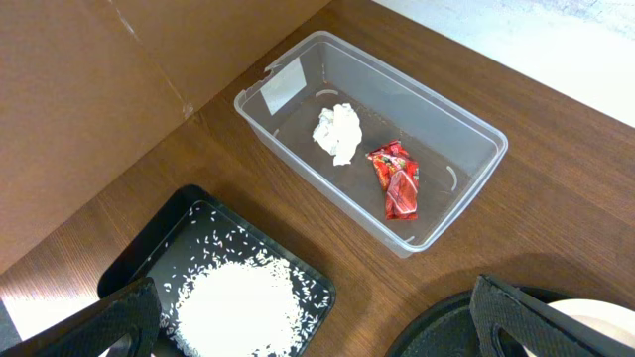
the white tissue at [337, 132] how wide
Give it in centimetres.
Approximately 7.3 cm
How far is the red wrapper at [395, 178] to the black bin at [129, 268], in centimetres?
Approximately 37.8 cm
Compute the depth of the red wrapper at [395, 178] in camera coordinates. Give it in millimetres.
Approximately 435 mm
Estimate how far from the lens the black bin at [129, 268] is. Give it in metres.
Approximately 0.431 m
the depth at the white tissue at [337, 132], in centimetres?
Approximately 48.4 cm
